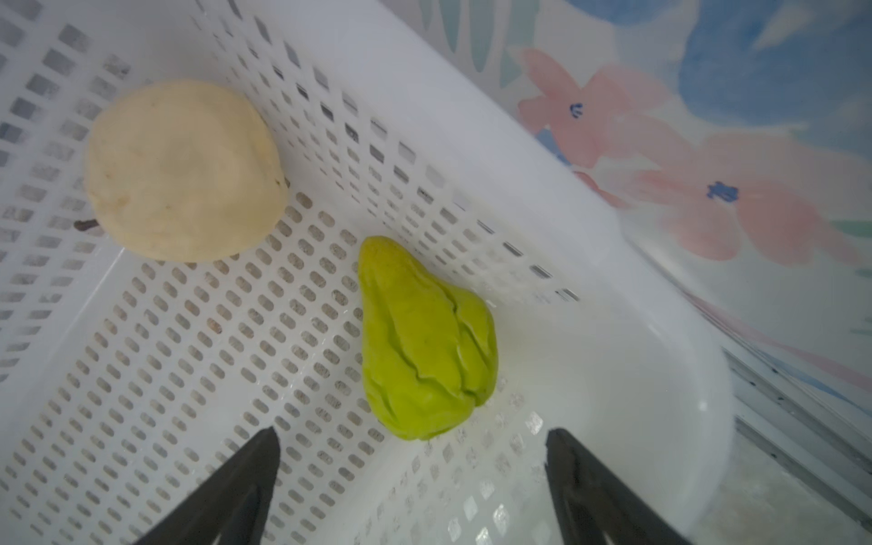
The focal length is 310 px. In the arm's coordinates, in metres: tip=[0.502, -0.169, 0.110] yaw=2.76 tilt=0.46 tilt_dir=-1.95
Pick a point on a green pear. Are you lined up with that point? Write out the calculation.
Green pear: pixel (425, 339)
Going straight down, the gripper lands at: (419, 409)
Error right in the picture ~ 0.003 m
Error up in the picture ~ 0.025 m
Picture right, in the arm's axes = (cos(yaw), sin(yaw)) = (cos(2.76), sin(2.76)) = (-0.928, 0.372)
Picture up, in the arm's axes = (-sin(yaw), cos(yaw)) = (-0.372, -0.928)
Move = error right * picture right + error up * picture up = 0.003 * (-0.928, 0.372) + 0.025 * (-0.372, -0.928) = (-0.012, -0.022) m
Goal = tip + move = (0.502, -0.169) + (-0.012, -0.022) = (0.490, -0.191) m
Length of the move = sqrt((-0.012)**2 + (-0.022)**2) = 0.025 m
Lined up (within 0.02 m)? 0.025 >= 0.02, so no
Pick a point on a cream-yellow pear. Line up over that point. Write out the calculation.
Cream-yellow pear: pixel (184, 169)
Going straight down, the gripper lands at: (419, 409)
Error right in the picture ~ -0.091 m
Error up in the picture ~ 0.087 m
Picture right, in the arm's axes = (cos(yaw), sin(yaw)) = (cos(2.76), sin(2.76)) = (-0.928, 0.372)
Picture up, in the arm's axes = (-sin(yaw), cos(yaw)) = (-0.372, -0.928)
Move = error right * picture right + error up * picture up = -0.091 * (-0.928, 0.372) + 0.087 * (-0.372, -0.928) = (0.052, -0.115) m
Goal = tip + move = (0.502, -0.169) + (0.052, -0.115) = (0.554, -0.284) m
Length of the move = sqrt(0.052**2 + (-0.115)**2) = 0.126 m
Lined up before moving (within 0.02 m)? 0.126 >= 0.02, so no
